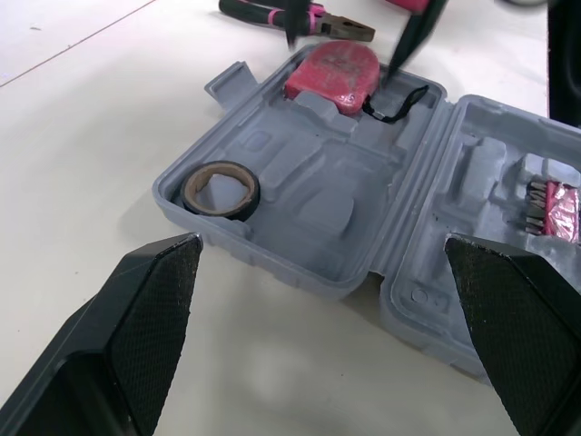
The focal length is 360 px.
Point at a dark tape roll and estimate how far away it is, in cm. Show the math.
Location: (194, 182)
Edge pixels: (182, 183), (259, 194)
Size in pixels = sqrt((259 - 182)^2 + (194 - 183)^2) = 78 px
Real size: about 4.3 cm
Depth = focal length * real size / size in pixels = 360 * 4.3 / 78 = 19.8 cm
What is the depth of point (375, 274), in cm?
18.6
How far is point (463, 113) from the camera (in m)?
0.249
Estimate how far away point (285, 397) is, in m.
0.150
